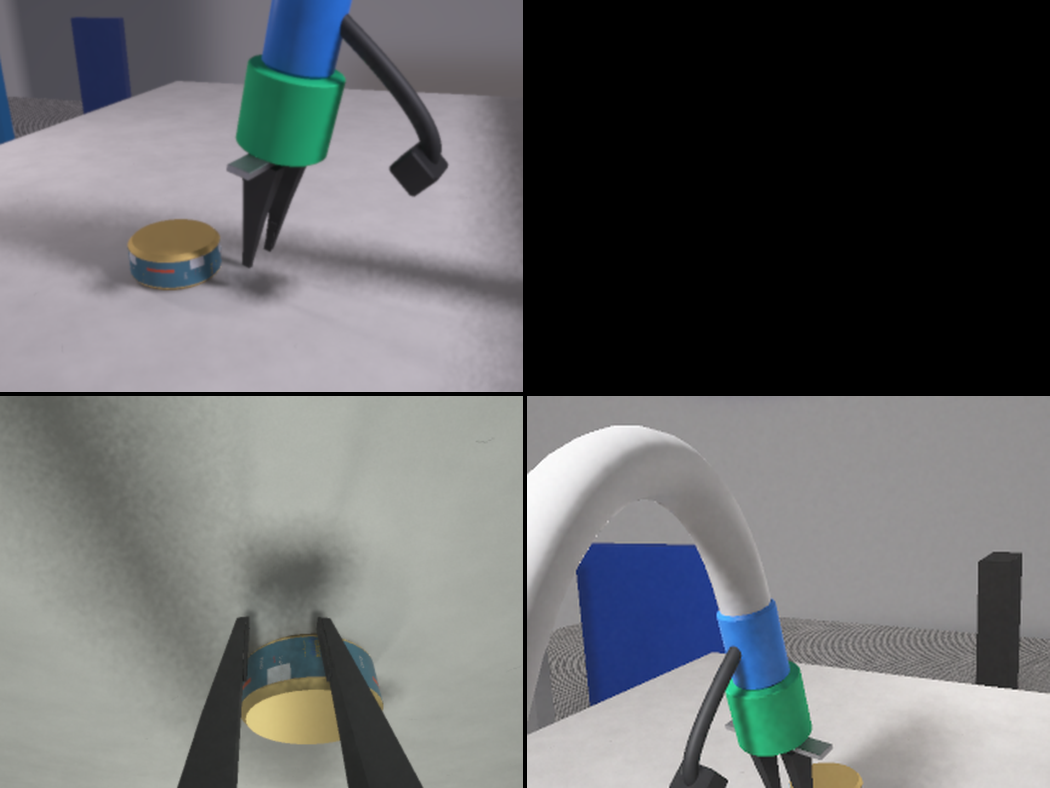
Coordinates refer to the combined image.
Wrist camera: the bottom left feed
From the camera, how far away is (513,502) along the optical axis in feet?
0.435

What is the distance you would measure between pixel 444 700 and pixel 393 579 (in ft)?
0.487

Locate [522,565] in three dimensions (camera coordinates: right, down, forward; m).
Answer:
(0.122, -0.013, 0.157)

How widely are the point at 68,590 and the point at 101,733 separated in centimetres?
19.8

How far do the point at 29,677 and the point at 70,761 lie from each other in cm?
18.6

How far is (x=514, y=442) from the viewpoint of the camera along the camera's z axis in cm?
11.5

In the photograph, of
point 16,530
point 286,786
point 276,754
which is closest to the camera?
point 16,530

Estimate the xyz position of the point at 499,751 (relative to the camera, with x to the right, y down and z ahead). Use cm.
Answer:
(23.3, 15.5, 33.7)

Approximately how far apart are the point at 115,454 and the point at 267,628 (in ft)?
0.385

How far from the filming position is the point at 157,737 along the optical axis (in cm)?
32.2

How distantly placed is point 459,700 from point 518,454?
201 millimetres

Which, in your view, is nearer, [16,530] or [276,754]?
[16,530]

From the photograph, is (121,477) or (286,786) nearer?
(121,477)

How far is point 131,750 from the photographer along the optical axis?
1.139 feet

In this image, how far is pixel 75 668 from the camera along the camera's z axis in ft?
0.763

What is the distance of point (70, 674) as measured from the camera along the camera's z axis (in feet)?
0.783

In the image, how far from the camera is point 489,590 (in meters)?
0.170

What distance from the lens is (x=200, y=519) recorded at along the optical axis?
141mm

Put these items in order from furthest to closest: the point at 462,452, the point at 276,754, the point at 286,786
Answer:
the point at 286,786 → the point at 276,754 → the point at 462,452

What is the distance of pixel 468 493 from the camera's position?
0.427 feet

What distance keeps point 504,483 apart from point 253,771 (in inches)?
14.83

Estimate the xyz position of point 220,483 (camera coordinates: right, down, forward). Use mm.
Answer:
(-16, -42, 129)
